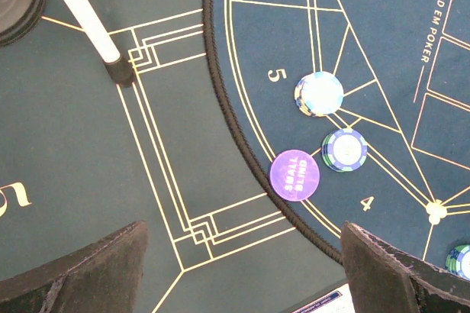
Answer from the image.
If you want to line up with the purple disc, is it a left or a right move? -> Right
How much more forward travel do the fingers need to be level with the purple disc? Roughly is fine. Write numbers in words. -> One hundred twenty-four millimetres
